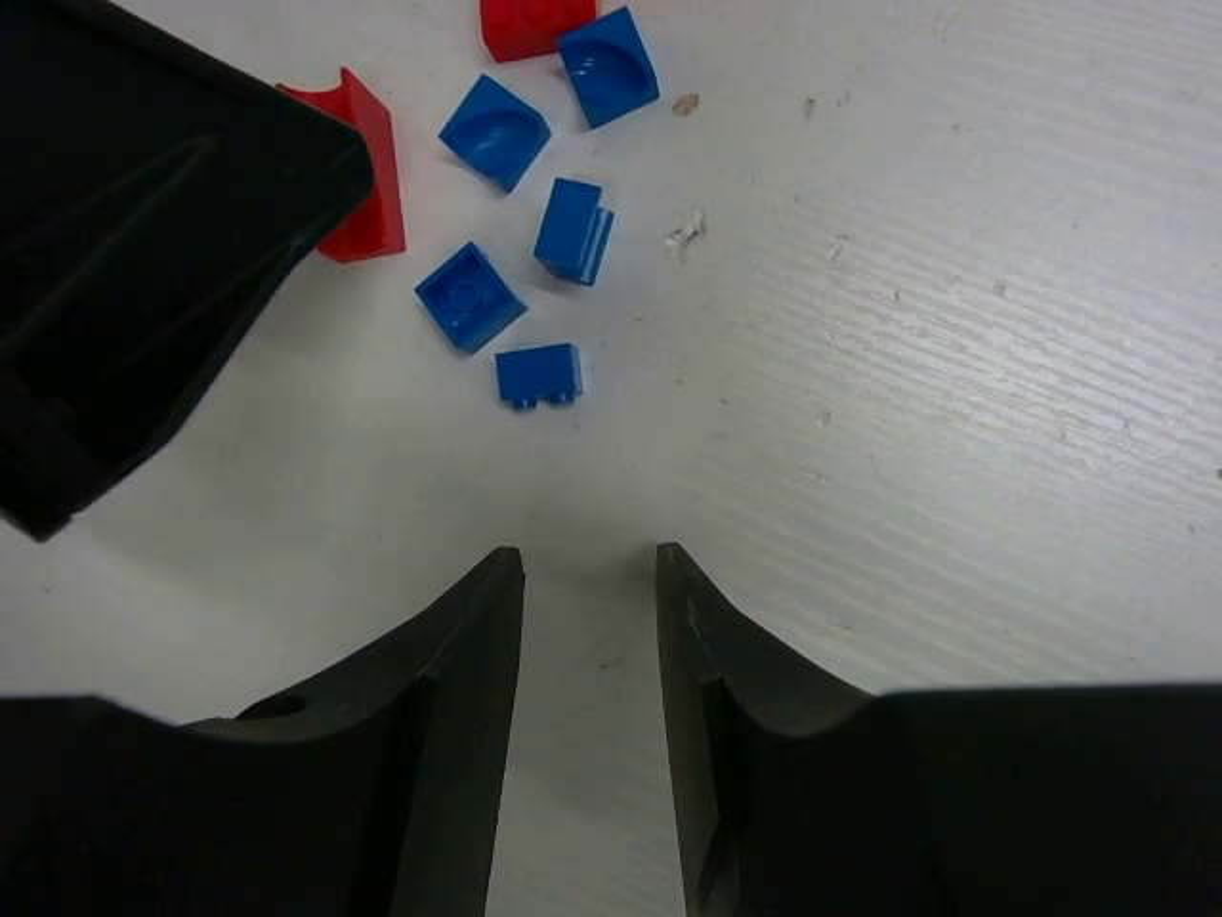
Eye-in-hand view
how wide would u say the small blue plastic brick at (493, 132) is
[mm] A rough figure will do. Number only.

18

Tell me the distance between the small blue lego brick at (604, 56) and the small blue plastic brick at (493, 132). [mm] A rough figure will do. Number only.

27

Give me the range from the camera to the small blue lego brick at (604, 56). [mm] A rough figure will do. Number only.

149

